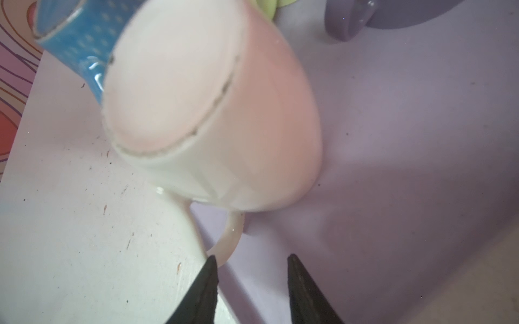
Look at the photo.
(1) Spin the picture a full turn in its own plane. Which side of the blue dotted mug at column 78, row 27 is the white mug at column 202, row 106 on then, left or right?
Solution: right
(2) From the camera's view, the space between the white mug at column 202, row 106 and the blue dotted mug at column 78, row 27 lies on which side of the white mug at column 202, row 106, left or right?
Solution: left
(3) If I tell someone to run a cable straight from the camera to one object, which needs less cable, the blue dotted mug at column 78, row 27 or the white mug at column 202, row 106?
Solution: the white mug
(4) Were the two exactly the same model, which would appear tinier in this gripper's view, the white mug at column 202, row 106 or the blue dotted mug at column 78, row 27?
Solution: the blue dotted mug
